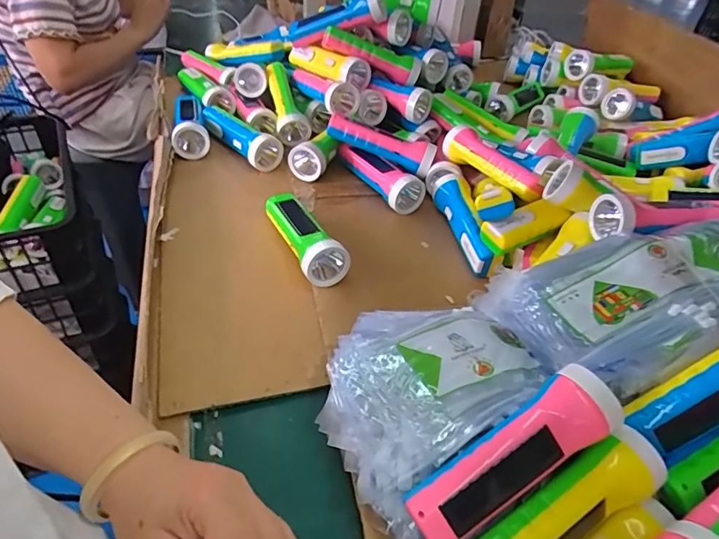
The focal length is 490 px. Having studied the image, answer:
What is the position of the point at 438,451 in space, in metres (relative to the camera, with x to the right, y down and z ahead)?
(0.058, 0.133, 0.356)

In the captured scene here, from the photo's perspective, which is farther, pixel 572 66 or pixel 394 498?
pixel 572 66

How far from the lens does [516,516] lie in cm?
33.4

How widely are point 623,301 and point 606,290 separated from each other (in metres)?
0.017

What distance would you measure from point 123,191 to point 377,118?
2.501ft

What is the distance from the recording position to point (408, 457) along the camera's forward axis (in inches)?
14.32

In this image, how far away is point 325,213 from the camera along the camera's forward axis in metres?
0.684

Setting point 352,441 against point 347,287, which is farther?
point 347,287

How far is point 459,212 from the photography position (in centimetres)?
65.7

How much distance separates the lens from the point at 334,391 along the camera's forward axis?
0.428 m

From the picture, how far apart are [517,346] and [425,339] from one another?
0.270ft

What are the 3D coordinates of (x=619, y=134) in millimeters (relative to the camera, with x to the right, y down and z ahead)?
(412, -213, 772)

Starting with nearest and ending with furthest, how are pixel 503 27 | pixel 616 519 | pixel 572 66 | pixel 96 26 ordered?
pixel 616 519 → pixel 572 66 → pixel 96 26 → pixel 503 27

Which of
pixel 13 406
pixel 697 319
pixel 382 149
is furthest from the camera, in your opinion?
pixel 382 149

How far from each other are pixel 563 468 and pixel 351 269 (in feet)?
1.103

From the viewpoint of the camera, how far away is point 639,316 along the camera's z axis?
424mm

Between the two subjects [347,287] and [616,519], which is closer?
[616,519]

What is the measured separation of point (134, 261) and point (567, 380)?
3.857 ft

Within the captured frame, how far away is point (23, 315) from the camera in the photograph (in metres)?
0.369

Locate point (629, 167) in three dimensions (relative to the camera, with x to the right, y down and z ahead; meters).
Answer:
(0.418, -0.157, 0.755)

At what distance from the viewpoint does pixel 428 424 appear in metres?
0.374

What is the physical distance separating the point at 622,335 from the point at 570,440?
11.9cm

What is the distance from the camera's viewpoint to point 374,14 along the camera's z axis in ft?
2.639
